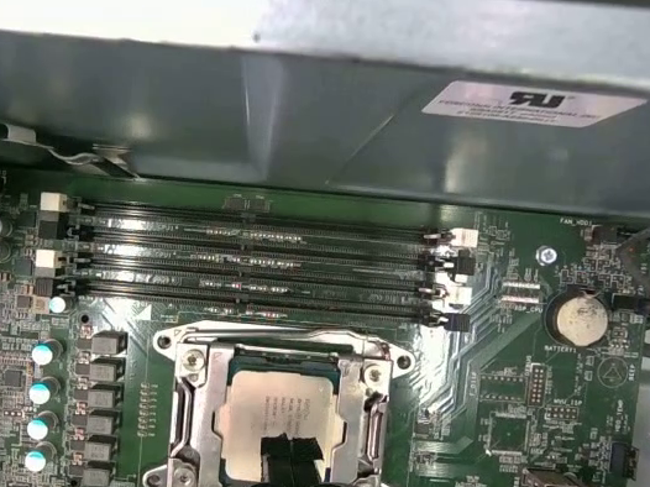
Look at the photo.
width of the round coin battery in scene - 2.3 cm
